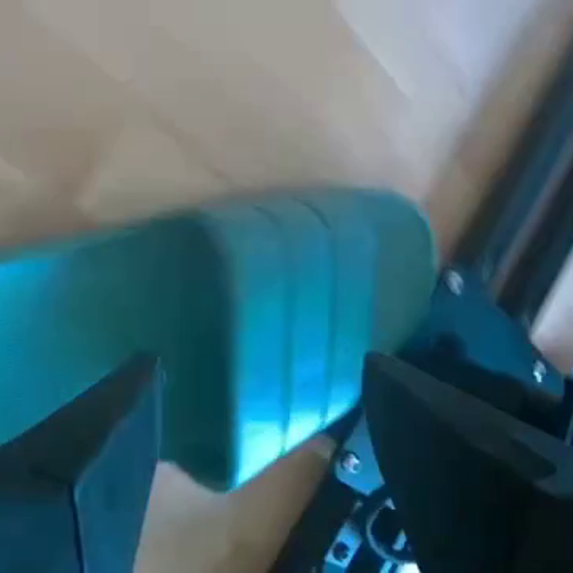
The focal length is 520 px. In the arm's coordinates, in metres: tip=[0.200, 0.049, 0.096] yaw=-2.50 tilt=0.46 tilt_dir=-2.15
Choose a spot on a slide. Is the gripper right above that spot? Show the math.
Slide: at (193, 344)
Going straight down, the gripper lands at: (146, 285)
Gap right in the picture ≈ 0.014 m
Gap up in the picture ≈ -0.022 m
Picture right, in the arm's axes = (cos(yaw), sin(yaw)) = (cos(-2.50), sin(-2.50)) = (-0.801, -0.598)
Picture up, in the arm's axes = (-sin(yaw), cos(yaw)) = (0.598, -0.801)
Move = gap right × picture right + gap up × picture up = 0.014 × (-0.801, -0.598) + (-0.022) × (0.598, -0.801) = (-0.024, 0.009) m
Goal = tip + move = (0.200, 0.049) + (-0.024, 0.009) = (0.176, 0.058) m
Length of the move = √((-0.024)² + 0.009²) = 0.026 m
Lined up (within 0.02 m)? 0.026 ≥ 0.02, so no
